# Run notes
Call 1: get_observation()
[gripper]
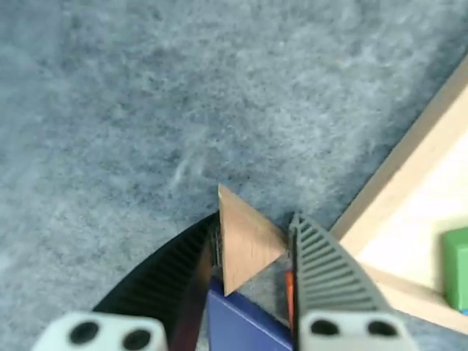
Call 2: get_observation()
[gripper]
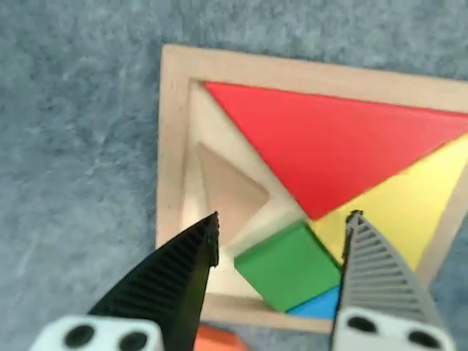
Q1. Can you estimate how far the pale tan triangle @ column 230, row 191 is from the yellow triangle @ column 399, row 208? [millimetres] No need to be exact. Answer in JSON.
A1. {"answer_mm": 65}

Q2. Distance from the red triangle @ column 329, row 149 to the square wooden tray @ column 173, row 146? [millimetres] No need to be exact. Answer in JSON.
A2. {"answer_mm": 57}

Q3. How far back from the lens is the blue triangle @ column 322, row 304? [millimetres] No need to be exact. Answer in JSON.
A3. {"answer_mm": 149}

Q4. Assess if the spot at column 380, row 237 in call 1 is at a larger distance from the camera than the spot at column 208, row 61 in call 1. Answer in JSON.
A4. {"answer": true}

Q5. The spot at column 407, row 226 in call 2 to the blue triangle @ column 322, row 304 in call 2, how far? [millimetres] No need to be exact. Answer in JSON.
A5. {"answer_mm": 51}

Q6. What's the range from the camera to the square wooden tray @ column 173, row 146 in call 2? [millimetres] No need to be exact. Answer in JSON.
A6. {"answer_mm": 121}

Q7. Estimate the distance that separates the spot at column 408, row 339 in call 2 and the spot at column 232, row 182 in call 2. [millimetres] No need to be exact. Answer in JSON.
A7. {"answer_mm": 80}

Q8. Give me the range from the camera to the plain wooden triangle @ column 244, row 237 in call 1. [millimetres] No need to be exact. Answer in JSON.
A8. {"answer_mm": 121}

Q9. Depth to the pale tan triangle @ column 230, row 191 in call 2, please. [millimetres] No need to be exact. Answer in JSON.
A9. {"answer_mm": 132}

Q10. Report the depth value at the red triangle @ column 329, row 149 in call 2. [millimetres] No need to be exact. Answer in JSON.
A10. {"answer_mm": 118}

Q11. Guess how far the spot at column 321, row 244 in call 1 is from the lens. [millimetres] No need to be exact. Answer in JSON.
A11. {"answer_mm": 106}

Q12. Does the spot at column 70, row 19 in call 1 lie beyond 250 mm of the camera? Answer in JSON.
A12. {"answer": false}

